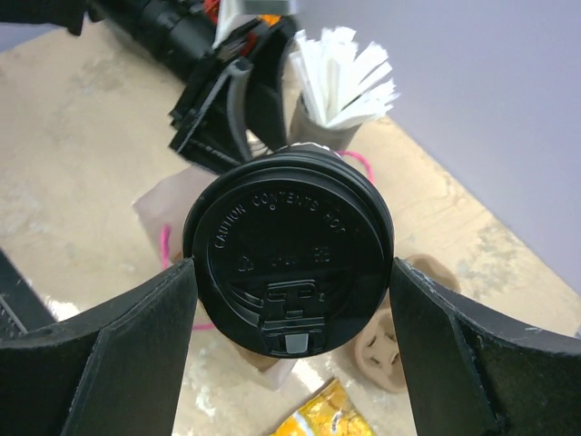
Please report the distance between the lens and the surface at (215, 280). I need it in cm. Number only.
14.5
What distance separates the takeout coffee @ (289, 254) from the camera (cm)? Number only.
14.0
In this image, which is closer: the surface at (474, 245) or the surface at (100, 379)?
surface at (100, 379)
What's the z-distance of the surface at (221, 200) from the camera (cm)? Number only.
13.5
